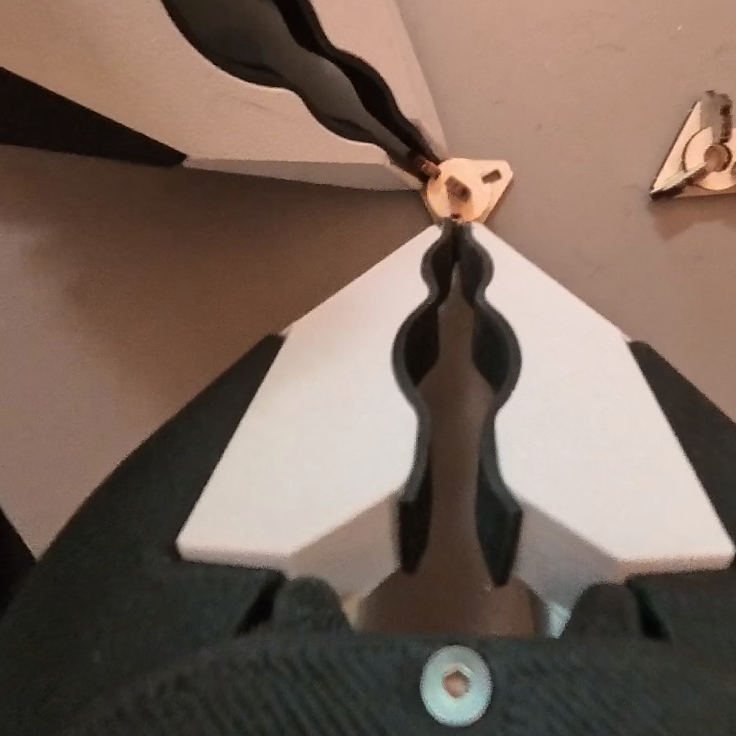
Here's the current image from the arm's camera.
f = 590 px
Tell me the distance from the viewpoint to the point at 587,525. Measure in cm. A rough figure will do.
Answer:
That's 7 centimetres.
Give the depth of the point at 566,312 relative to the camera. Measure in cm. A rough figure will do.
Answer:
Approximately 10 centimetres.
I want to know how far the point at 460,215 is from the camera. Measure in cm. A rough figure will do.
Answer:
Its depth is about 16 centimetres.
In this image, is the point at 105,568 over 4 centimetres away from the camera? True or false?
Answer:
True
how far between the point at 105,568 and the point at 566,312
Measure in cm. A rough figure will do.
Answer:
It comes to 7 centimetres.
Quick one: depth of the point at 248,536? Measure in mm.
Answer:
About 72 millimetres.
